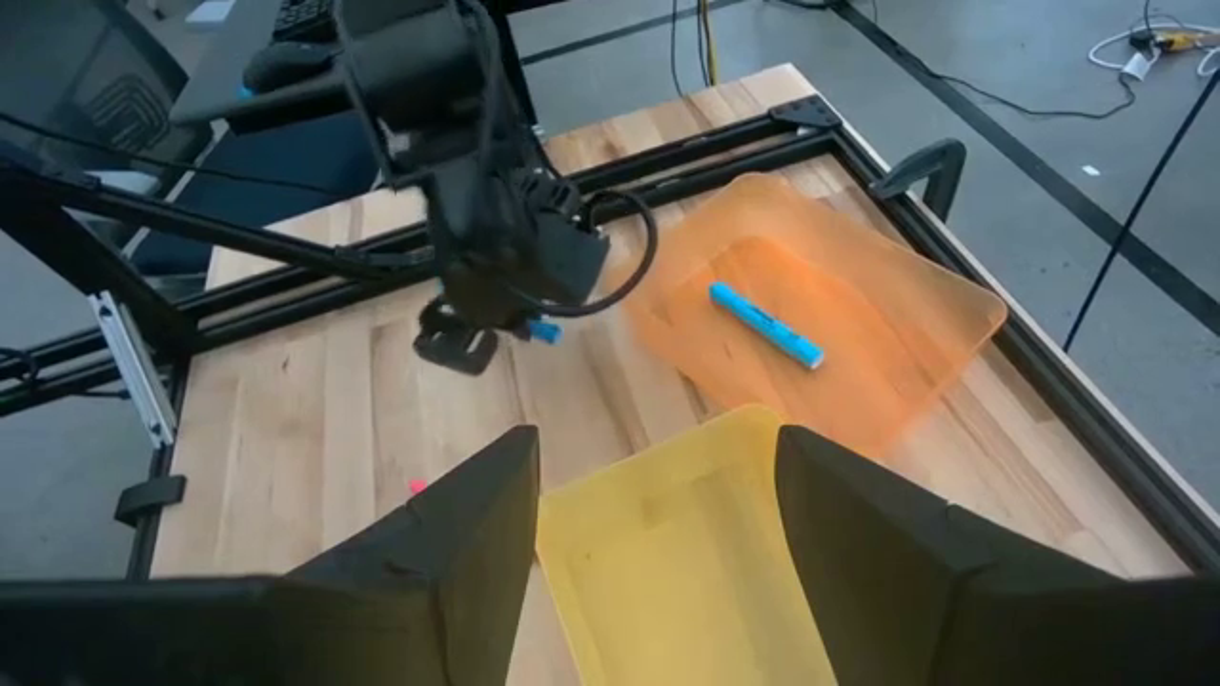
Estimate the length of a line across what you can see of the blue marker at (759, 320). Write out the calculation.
True size ≈ 12.1 cm
Edges: (709, 287), (821, 363)
Size in the image = sqrt((821 - 709)^2 + (363 - 287)^2) = 135 px
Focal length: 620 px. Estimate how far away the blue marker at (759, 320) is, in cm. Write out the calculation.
Distance from the camera = focal length * true size / size in the image = 620 * 12.1 / 135 = 55.6 cm
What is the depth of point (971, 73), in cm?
205.9
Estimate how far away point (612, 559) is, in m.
0.45
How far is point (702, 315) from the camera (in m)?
0.57
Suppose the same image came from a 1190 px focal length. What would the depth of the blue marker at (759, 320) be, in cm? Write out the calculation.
Distance from the camera = focal length * true size / size in the image = 1190 * 12.1 / 135 = 106.7 cm
